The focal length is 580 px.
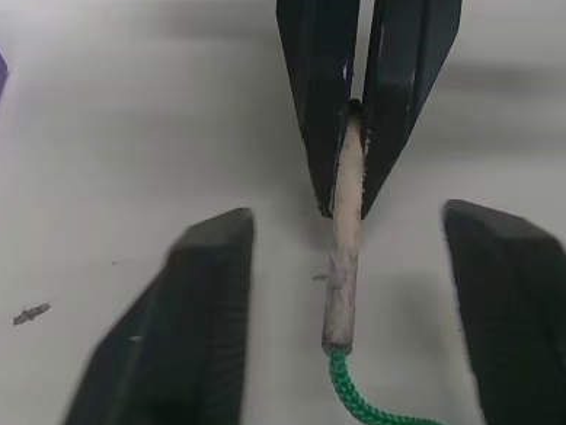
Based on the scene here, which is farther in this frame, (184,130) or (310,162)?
(184,130)

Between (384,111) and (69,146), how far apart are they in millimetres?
84

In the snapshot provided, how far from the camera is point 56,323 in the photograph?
12.0 cm

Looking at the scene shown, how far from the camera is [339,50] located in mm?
105

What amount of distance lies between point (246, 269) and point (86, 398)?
0.110 ft

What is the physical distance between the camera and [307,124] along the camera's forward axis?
10.7cm

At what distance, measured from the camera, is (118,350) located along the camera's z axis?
2.63 inches

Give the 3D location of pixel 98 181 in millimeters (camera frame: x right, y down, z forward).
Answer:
(-45, -8, 140)

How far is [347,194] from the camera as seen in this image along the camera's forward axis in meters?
0.106

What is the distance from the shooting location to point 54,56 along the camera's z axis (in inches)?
6.48

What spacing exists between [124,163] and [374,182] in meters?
0.066

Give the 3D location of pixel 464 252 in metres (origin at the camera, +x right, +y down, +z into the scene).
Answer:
(0.028, 0.006, 0.088)

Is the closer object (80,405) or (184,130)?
(80,405)

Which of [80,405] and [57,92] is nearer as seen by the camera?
[80,405]

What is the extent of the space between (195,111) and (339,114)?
5.7 centimetres

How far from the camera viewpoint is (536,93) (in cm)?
15.3

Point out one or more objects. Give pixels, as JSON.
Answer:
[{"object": "green lace", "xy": [393, 419]}]

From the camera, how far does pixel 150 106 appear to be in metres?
0.153
